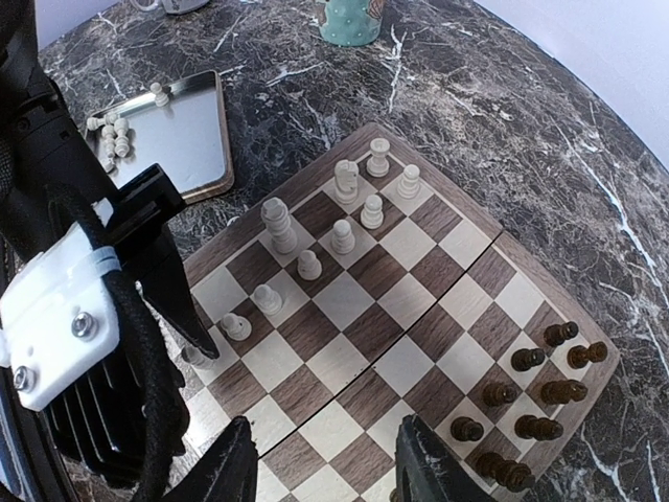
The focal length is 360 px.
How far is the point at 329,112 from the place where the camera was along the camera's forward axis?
33.4cm

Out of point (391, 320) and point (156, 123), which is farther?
point (156, 123)

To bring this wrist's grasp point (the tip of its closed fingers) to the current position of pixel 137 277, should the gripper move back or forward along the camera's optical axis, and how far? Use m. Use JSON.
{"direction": "forward", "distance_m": 0.036}

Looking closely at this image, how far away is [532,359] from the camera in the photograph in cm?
18.8

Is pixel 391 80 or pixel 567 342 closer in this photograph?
pixel 567 342

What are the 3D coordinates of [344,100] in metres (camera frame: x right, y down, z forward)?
(0.020, -0.152, 0.340)

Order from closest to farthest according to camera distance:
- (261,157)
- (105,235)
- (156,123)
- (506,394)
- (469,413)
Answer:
(105,235), (506,394), (469,413), (261,157), (156,123)

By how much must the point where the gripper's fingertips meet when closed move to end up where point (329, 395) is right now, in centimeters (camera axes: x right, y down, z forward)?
(0.3, 3.7, 11.7)

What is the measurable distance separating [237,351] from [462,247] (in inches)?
6.75

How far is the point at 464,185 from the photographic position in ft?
0.97

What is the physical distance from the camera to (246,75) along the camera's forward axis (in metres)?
0.37

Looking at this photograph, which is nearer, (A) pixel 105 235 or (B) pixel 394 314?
(A) pixel 105 235

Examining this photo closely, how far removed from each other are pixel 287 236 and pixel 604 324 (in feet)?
0.89

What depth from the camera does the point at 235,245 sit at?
0.838 feet

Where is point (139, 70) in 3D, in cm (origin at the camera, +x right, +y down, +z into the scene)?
(-24.7, -24.1, 39.2)

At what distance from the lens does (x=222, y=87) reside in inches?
14.20

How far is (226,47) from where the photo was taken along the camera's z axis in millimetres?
393

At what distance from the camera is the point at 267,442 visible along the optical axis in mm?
200

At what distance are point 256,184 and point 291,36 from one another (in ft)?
0.76

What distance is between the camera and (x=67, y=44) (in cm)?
46.3

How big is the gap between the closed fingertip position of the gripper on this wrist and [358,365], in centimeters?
12.7

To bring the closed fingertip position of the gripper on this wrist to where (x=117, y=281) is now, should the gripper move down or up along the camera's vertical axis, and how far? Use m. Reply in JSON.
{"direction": "up", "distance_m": 0.044}

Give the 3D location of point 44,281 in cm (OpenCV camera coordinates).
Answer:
(-8.2, 0.9, 8.3)

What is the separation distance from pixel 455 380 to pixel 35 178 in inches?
9.67

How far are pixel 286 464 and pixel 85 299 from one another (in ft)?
0.56

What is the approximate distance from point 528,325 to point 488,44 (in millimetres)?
364

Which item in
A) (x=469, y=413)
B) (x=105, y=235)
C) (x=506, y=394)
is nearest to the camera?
(x=105, y=235)
